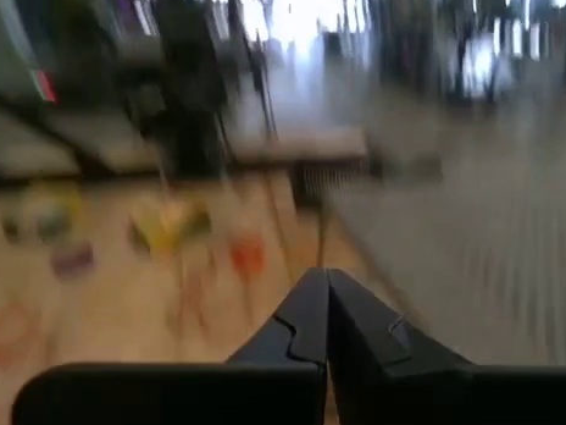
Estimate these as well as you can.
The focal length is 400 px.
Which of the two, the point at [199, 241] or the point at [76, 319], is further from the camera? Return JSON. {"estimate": "point at [199, 241]"}
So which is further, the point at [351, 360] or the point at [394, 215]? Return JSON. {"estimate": "point at [394, 215]"}
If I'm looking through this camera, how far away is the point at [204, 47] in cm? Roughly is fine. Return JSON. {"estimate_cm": 58}
